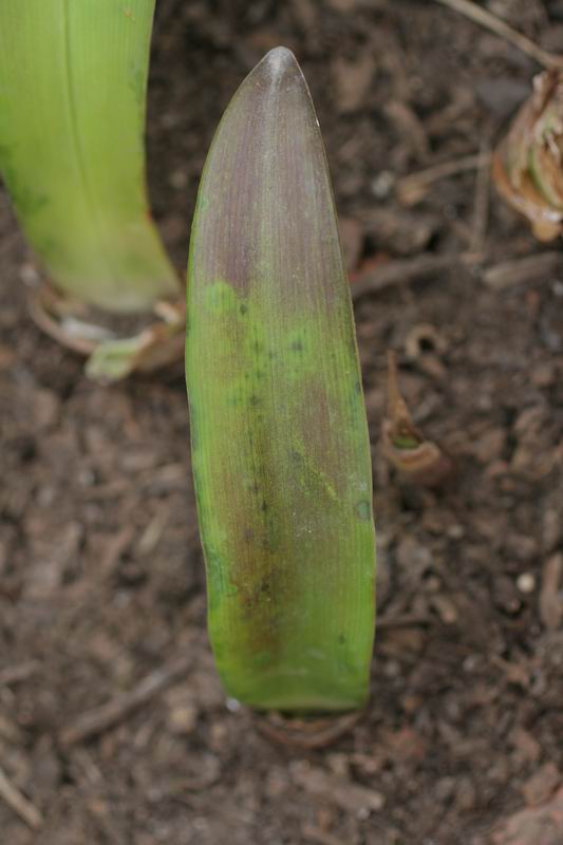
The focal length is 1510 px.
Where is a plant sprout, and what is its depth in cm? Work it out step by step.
Position in the image: (281, 412)
Opposite edges: (260, 63), (297, 708)
Size in the image = √((297 − 260)² + (708 − 63)²) = 646 px
True size ≈ 9.4 cm
Depth = focal length × true size ÷ size in the image = 1510 × 9.4 ÷ 646 = 22.0 cm
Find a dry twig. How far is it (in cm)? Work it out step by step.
Position in the image: (125, 702)
Opposite edges: (61, 743), (191, 659)
Size in the image = √((191 − 61)² + (743 − 659)²) = 155 px
True size ≈ 3.0 cm
Depth = focal length × true size ÷ size in the image = 1510 × 3.0 ÷ 155 = 29.2 cm
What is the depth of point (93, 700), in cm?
29.6
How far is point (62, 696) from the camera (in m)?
0.30
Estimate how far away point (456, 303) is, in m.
0.31
